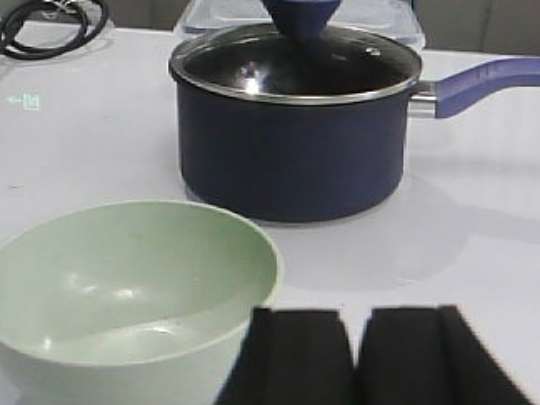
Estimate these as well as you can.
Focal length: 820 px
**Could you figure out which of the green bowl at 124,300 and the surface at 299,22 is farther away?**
The surface at 299,22.

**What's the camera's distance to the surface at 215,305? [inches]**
17.5 inches.

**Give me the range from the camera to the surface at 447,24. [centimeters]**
131.5 centimeters.

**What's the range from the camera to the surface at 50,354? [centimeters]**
41.8 centimeters.

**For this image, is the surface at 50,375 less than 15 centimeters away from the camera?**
No.

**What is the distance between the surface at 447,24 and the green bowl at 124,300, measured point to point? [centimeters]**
99.6 centimeters.

